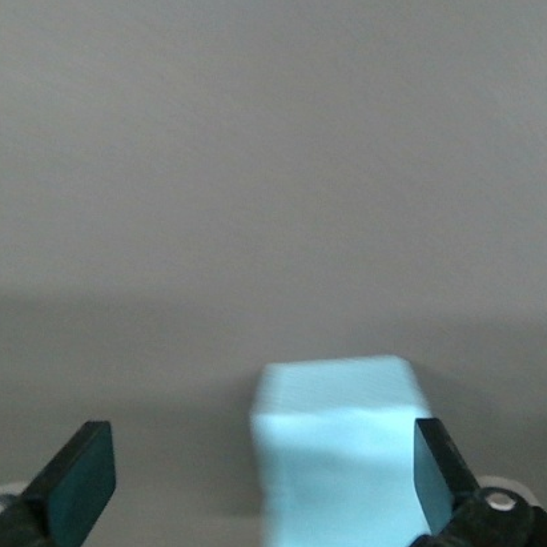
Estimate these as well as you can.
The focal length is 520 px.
How far are the fingers' ends from the blue block at (337, 459), in cm? Number only.
4.9
